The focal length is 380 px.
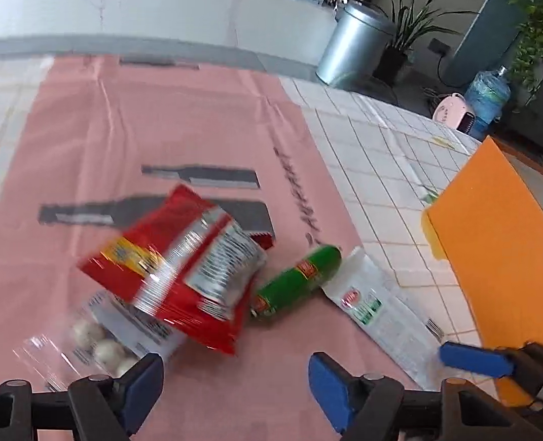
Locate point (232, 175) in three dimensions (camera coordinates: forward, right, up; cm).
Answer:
(32.6, -3.3, 3.9)

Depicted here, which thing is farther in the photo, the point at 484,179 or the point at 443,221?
the point at 443,221

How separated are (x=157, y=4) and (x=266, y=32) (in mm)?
497

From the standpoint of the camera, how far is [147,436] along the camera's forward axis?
16.4cm

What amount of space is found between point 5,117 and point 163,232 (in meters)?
0.233

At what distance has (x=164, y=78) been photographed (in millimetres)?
405

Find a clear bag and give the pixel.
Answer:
(102, 337)

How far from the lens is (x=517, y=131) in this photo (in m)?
2.451

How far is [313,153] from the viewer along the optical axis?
1.298 ft

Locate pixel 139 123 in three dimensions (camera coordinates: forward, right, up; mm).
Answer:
(333, -121, 94)

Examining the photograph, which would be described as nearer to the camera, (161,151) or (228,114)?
(161,151)

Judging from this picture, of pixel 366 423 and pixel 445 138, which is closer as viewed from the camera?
pixel 366 423

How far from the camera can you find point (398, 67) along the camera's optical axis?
1.920m

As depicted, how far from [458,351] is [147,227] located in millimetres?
210

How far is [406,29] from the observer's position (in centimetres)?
175.1

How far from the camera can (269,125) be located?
40.4 cm

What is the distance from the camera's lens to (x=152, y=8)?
4.397ft

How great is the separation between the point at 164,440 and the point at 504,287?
29.9 cm
